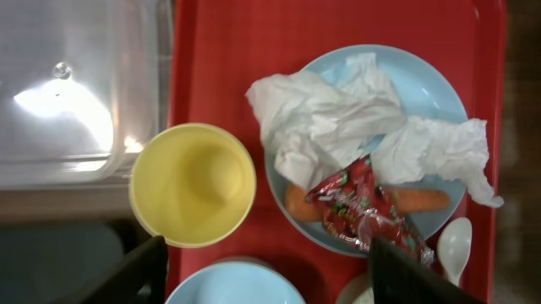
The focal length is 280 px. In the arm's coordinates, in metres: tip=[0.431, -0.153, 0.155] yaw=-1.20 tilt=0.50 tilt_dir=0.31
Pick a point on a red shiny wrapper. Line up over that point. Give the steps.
Red shiny wrapper: at (361, 215)
Where the gripper would land: (263, 196)
Gap right in the image ≈ 0.079 m
Gap up in the image ≈ -0.010 m
Image right, in the arm's axes = (cos(yaw), sin(yaw)) = (cos(-1.20), sin(-1.20)) = (0.362, -0.932)
Image up, in the arm's axes = (-sin(yaw), cos(yaw)) = (0.932, 0.362)
Move = gap right × image right + gap up × image up = 0.079 × (0.362, -0.932) + (-0.010) × (0.932, 0.362) = (0.019, -0.077) m
Goal = tip + move = (0.431, -0.153) + (0.019, -0.077) = (0.450, -0.230) m
Distance to move = √(0.019² + (-0.077)²) = 0.079 m
Lined up already (within 0.02 m)? 0.079 ≥ 0.02, so no
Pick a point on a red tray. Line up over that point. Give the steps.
Red tray: at (247, 39)
Where the gripper would land: (263, 196)
Gap right in the image ≈ -0.018 m
Gap up in the image ≈ 0.145 m
Image right, in the arm's axes = (cos(yaw), sin(yaw)) = (cos(-1.20), sin(-1.20)) = (0.362, -0.932)
Image up, in the arm's axes = (-sin(yaw), cos(yaw)) = (0.932, 0.362)
Move = gap right × image right + gap up × image up = -0.018 × (0.362, -0.932) + 0.145 × (0.932, 0.362) = (0.129, 0.069) m
Goal = tip + move = (0.431, -0.153) + (0.129, 0.069) = (0.560, -0.084) m
Distance to move = √(0.129² + 0.069²) = 0.146 m
Lined up already (within 0.02 m)? 0.146 ≥ 0.02, so no
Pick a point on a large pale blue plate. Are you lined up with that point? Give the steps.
Large pale blue plate: at (428, 97)
Where the gripper would land: (263, 196)
Gap right in the image ≈ 0.150 m
Gap up in the image ≈ 0.093 m
Image right, in the arm's axes = (cos(yaw), sin(yaw)) = (cos(-1.20), sin(-1.20)) = (0.362, -0.932)
Image up, in the arm's axes = (-sin(yaw), cos(yaw)) = (0.932, 0.362)
Move = gap right × image right + gap up × image up = 0.150 × (0.362, -0.932) + 0.093 × (0.932, 0.362) = (0.141, -0.106) m
Goal = tip + move = (0.431, -0.153) + (0.141, -0.106) = (0.572, -0.259) m
Distance to move = √(0.141² + (-0.106)²) = 0.176 m
Lined up (within 0.02 m)? 0.176 ≥ 0.02, so no
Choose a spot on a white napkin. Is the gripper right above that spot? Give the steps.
White napkin: at (436, 147)
Where the gripper would land: (263, 196)
Gap right in the image ≈ 0.147 m
Gap up in the image ≈ 0.047 m
Image right, in the arm's axes = (cos(yaw), sin(yaw)) = (cos(-1.20), sin(-1.20)) = (0.362, -0.932)
Image up, in the arm's axes = (-sin(yaw), cos(yaw)) = (0.932, 0.362)
Move = gap right × image right + gap up × image up = 0.147 × (0.362, -0.932) + 0.047 × (0.932, 0.362) = (0.097, -0.120) m
Goal = tip + move = (0.431, -0.153) + (0.097, -0.120) = (0.528, -0.273) m
Distance to move = √(0.097² + (-0.120)²) = 0.154 m
Lined up (within 0.02 m)? 0.154 ≥ 0.02, so no
